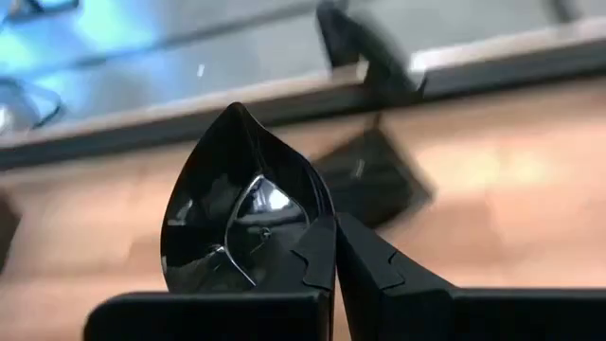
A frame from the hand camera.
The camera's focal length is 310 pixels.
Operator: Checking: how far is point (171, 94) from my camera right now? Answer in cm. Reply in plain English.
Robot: Along the camera's viewing axis, point (171, 94) is 159.4 cm out.
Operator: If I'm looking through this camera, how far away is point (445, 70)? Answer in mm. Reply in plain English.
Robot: Measured from the camera, point (445, 70) is 179 mm away.
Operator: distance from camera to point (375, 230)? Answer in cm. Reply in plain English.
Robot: Point (375, 230) has a depth from the camera of 17.0 cm.
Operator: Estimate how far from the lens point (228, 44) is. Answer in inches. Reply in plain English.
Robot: Point (228, 44) has a depth from the camera of 64.3 in.
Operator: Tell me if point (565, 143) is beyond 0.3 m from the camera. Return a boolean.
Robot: False
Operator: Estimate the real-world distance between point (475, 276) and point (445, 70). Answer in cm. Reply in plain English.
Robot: Going straight from point (475, 276) to point (445, 70) covers 11.4 cm.
